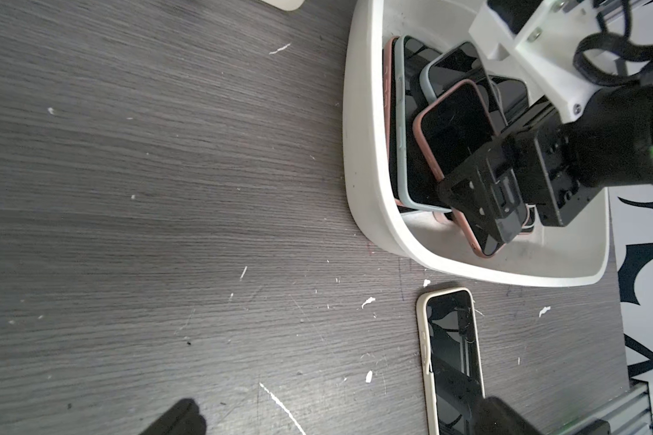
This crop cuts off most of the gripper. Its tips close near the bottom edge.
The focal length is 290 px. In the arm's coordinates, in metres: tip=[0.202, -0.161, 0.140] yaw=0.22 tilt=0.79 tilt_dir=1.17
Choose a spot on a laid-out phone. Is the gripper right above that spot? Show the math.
Laid-out phone: pixel (452, 370)
Where the gripper would land: (240, 354)
Error right in the image ≈ 0.208 m
Error up in the image ≈ -0.032 m
Image right, in the arm's axes = (cos(yaw), sin(yaw)) = (cos(0.22), sin(0.22)) = (0.976, 0.218)
Image up, in the arm's axes = (-sin(yaw), cos(yaw)) = (-0.218, 0.976)
Move = error right × image right + error up × image up = 0.208 × (0.976, 0.218) + (-0.032) × (-0.218, 0.976) = (0.210, 0.014) m
Goal = tip + move = (0.202, -0.161) + (0.210, 0.014) = (0.412, -0.147) m
Distance to move = √(0.210² + 0.014²) = 0.210 m
Lined up (within 0.02 m)? 0.210 ≥ 0.02, so no
